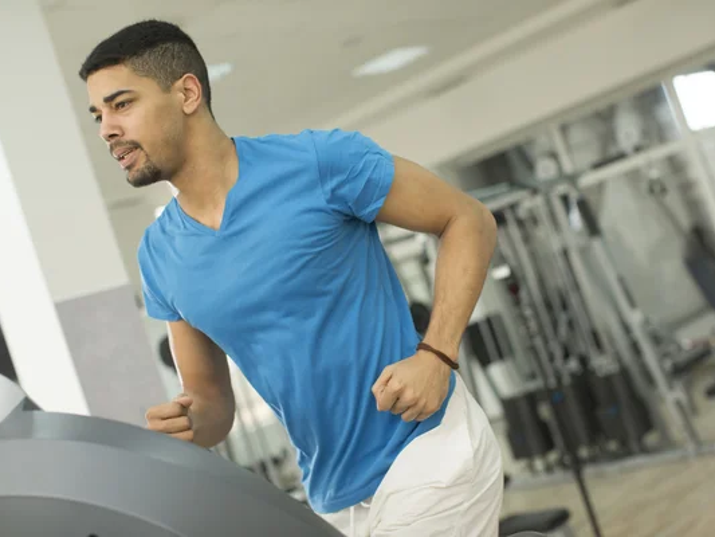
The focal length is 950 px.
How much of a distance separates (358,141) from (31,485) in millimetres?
659

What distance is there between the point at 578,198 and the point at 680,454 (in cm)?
174

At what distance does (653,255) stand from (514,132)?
6.10ft

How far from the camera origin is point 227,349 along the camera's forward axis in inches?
46.6

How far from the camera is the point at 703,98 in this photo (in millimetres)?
8164

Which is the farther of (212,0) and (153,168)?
(212,0)

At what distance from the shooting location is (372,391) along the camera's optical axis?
1.10m

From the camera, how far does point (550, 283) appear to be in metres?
8.93

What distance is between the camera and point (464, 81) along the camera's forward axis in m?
8.81

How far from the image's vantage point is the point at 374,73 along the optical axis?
785 centimetres

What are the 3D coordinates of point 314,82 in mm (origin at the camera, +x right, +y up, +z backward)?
(-334, 1446, -7415)

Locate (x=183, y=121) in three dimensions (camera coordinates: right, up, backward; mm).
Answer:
(-209, 176, -1144)

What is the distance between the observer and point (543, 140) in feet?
30.0

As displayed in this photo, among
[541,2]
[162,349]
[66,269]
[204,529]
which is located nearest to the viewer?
[204,529]

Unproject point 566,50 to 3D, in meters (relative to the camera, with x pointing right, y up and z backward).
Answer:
(1.78, 1.86, -8.09)

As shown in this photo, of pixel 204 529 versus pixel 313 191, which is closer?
pixel 204 529

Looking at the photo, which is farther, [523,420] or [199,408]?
[523,420]

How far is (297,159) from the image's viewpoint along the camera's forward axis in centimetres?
116

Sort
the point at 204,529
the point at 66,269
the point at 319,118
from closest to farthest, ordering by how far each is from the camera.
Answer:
the point at 204,529
the point at 66,269
the point at 319,118

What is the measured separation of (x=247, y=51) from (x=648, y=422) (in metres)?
3.46

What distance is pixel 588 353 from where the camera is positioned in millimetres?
6647

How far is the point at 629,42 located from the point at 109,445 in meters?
7.75

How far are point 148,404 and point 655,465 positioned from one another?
3.92 meters
